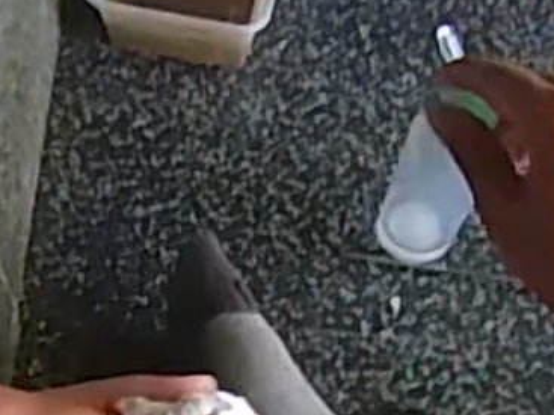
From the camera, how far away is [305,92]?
2.219 ft

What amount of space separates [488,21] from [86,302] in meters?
0.305

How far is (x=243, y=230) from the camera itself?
2.080 ft

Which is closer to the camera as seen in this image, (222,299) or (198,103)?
(222,299)

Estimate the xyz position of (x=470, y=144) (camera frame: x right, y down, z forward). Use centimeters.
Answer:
(8.4, -2.7, 49.3)

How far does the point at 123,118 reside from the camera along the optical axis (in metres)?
0.660

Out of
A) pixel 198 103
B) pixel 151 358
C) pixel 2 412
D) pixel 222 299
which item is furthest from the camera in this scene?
pixel 198 103

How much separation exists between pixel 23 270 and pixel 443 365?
234 mm

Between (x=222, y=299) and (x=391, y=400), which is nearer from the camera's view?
(x=222, y=299)

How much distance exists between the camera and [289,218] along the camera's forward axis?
639mm

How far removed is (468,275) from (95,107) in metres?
0.236

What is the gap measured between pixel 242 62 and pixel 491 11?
0.532ft

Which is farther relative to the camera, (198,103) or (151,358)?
(198,103)

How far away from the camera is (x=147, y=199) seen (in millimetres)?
637

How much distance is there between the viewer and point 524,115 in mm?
463

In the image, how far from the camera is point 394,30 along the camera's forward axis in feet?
2.298

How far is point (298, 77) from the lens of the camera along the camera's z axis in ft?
2.234

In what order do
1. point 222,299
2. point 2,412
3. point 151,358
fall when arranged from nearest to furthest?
point 2,412, point 222,299, point 151,358

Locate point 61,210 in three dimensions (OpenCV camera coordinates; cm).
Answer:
(-12.2, 0.2, 62.9)

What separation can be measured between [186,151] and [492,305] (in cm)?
19.4

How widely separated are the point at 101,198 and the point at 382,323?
0.172 meters

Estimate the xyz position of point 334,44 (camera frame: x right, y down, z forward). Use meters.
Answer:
(0.035, -0.100, 0.693)

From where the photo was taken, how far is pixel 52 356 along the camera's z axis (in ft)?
1.953
